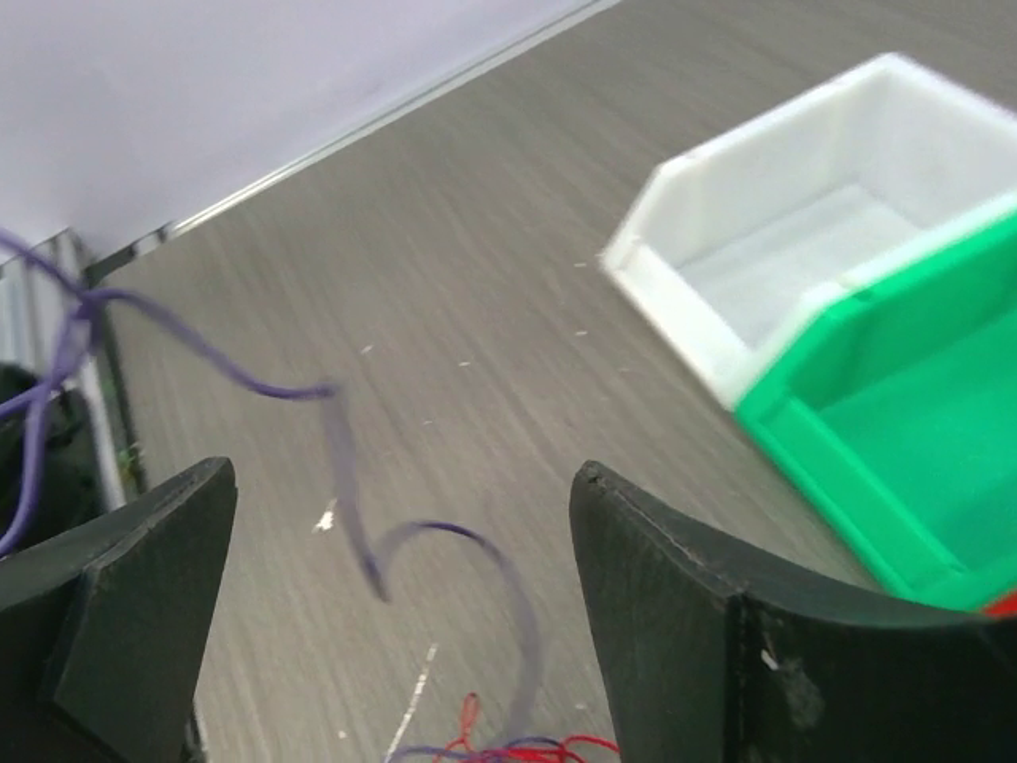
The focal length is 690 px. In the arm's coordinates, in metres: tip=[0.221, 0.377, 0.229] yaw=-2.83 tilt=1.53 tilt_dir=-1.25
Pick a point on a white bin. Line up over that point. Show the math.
White bin: at (866, 174)
Going straight down, the gripper lands at: (523, 704)
Error right in the image ≈ 0.239 m
Error up in the image ≈ 0.272 m
Image right, in the arm's axes = (cos(yaw), sin(yaw)) = (cos(-2.83), sin(-2.83)) = (-0.952, -0.307)
Image up, in the arm's axes = (-sin(yaw), cos(yaw)) = (0.307, -0.952)
Move = error right · image right + error up · image up = 0.239 · (-0.952, -0.307) + 0.272 · (0.307, -0.952) = (-0.144, -0.332) m
Target = tip + move = (0.221, 0.377) + (-0.144, -0.332) = (0.077, 0.045) m
Distance to move = √((-0.144)² + (-0.332)²) = 0.362 m
Already lined up (within 0.02 m)? 0.362 ≥ 0.02, so no
